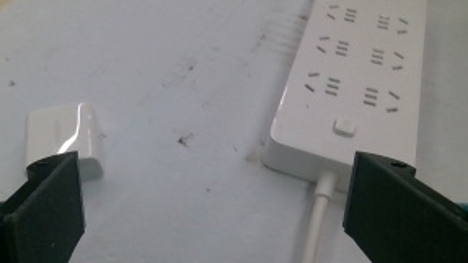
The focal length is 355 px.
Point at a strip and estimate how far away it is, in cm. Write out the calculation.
Location: (354, 62)
Edge pixels: (295, 58), (419, 99)
Apparent size = sqrt((419 - 295)^2 + (99 - 58)^2) = 131 px
Physical size: about 8.7 cm
Distance = focal length * physical size / apparent size = 355 * 8.7 / 131 = 23.6 cm
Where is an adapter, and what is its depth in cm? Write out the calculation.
Location: (65, 139)
Edge pixels: (26, 141), (100, 141)
Apparent size = 100 - 26 = 74 px
Physical size: about 4.9 cm
Distance = focal length * physical size / apparent size = 355 * 4.9 / 74 = 23.5 cm
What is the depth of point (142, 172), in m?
0.24
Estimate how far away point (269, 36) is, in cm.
32.1
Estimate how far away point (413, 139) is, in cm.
21.6
